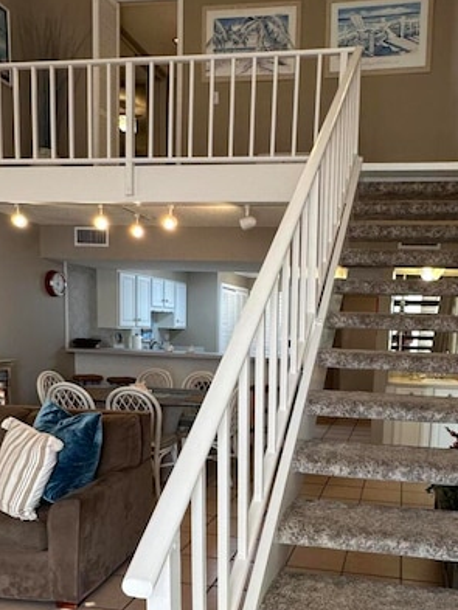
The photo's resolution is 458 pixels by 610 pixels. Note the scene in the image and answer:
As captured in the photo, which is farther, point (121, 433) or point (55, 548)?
point (121, 433)

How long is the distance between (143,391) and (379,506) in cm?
259

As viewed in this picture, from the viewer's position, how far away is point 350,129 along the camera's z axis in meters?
3.63

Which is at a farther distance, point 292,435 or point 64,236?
point 64,236

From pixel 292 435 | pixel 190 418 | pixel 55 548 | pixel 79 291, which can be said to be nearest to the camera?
pixel 292 435

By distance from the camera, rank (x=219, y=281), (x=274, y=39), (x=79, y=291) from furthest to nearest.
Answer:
(x=219, y=281)
(x=79, y=291)
(x=274, y=39)

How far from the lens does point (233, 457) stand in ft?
15.5

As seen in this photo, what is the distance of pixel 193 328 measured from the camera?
30.8 feet

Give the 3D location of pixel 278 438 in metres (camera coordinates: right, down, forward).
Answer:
(0.16, 0.44, 1.84)

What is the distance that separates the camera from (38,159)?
5.25 m

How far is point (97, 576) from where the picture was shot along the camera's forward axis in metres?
2.75

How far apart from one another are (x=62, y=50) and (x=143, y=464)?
16.0ft

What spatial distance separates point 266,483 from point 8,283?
5.18 m

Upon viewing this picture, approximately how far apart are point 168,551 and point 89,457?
1.96 metres

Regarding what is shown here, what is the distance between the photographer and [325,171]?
260cm

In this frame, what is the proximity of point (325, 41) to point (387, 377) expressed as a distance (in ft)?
10.5

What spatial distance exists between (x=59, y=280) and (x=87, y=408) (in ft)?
9.22

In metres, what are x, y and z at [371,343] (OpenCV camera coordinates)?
(1.49, 0.43, 5.87)

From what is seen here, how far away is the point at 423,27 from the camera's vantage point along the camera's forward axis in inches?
219

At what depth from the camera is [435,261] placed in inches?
118

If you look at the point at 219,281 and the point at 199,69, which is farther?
the point at 219,281

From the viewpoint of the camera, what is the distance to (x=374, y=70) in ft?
18.8

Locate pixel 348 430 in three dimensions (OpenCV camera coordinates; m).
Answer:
(1.44, 1.53, 6.69)
